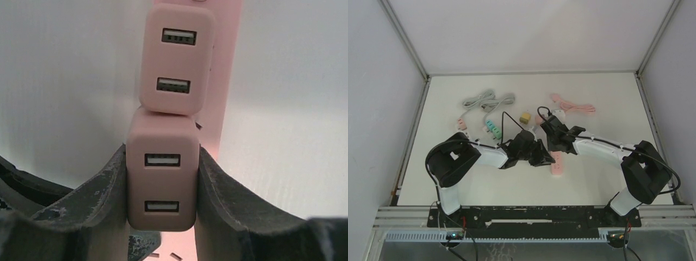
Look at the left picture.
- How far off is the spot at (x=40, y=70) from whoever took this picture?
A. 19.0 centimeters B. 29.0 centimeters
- A
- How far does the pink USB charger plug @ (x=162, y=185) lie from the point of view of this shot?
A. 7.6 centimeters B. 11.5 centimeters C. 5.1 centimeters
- B
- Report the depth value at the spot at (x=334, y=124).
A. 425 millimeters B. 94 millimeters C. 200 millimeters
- C
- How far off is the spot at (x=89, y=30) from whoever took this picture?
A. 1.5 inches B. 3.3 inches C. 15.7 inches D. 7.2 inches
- D
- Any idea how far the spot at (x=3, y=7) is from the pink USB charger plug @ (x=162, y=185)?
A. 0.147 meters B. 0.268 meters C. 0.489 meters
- A
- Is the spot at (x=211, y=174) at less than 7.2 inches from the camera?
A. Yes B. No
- A
